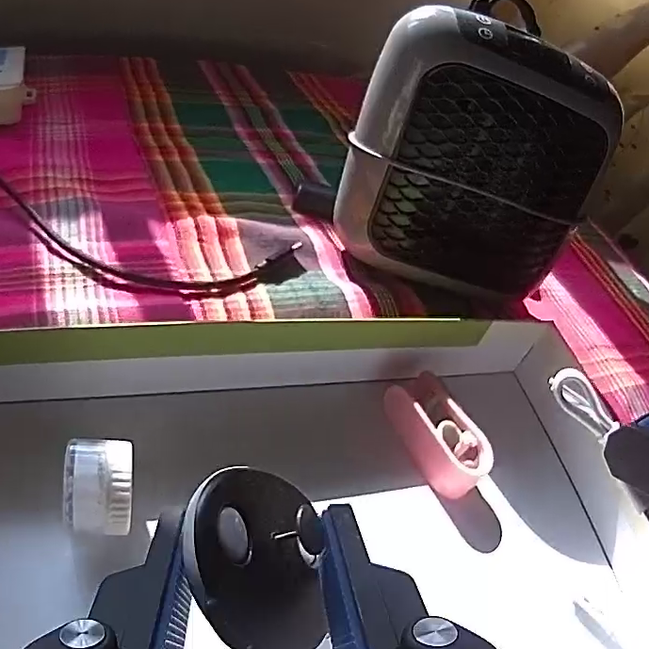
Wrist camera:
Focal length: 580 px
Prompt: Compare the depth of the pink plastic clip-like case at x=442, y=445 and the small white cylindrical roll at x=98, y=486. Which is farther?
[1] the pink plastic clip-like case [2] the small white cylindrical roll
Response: 1

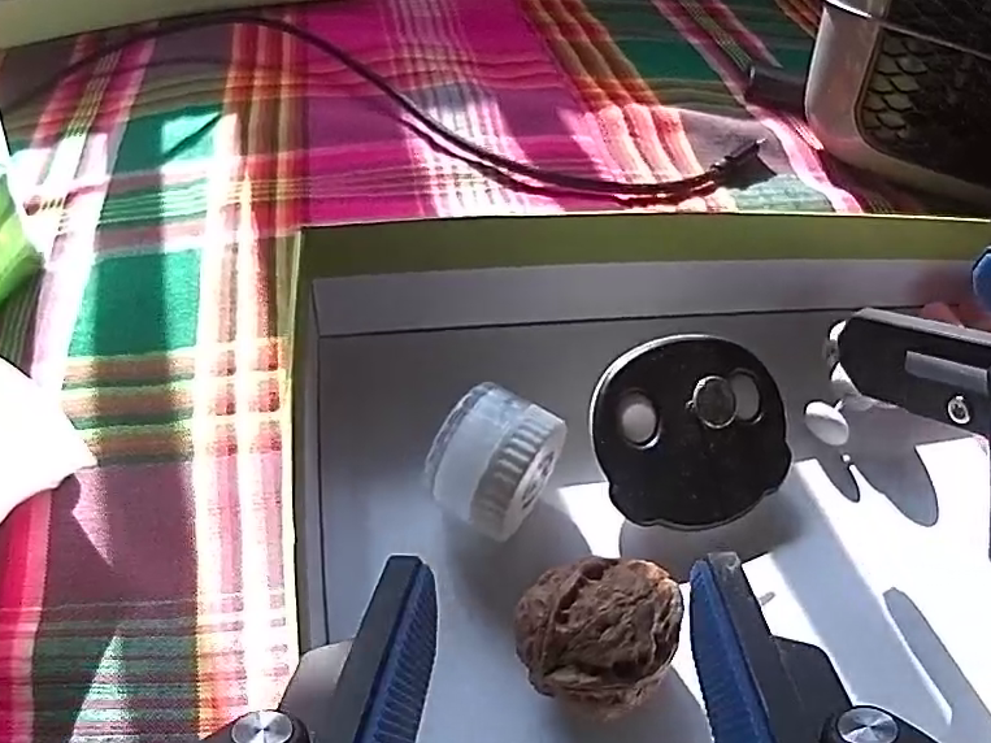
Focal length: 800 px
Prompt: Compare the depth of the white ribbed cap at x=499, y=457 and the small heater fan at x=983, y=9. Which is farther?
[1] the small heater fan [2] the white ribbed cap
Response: 1

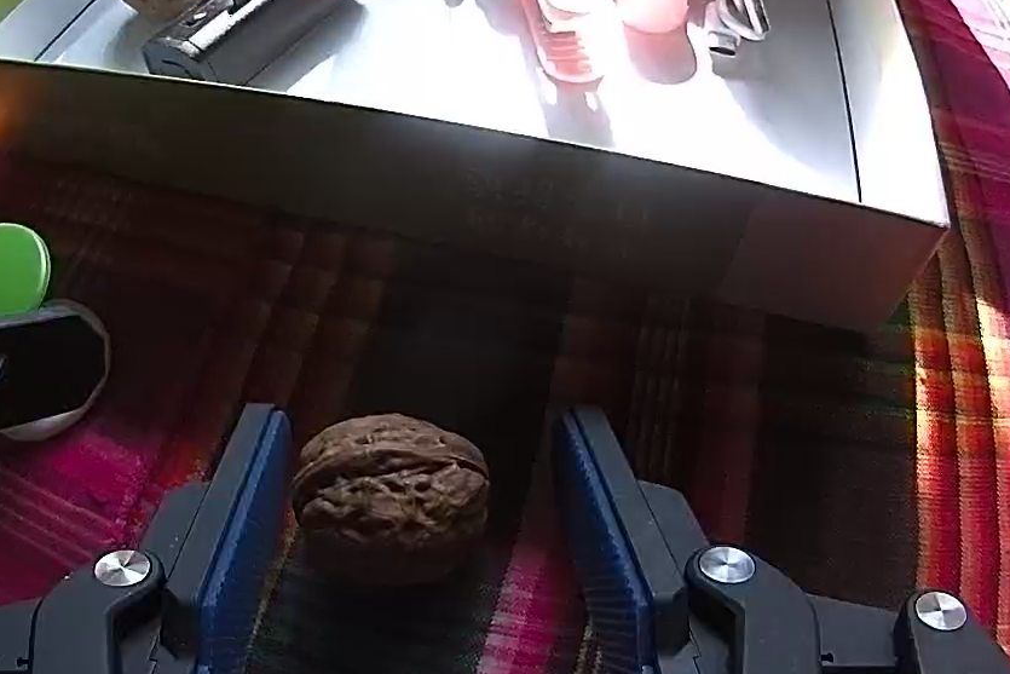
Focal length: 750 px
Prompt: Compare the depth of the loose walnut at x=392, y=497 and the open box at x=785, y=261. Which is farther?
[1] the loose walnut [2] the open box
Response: 2

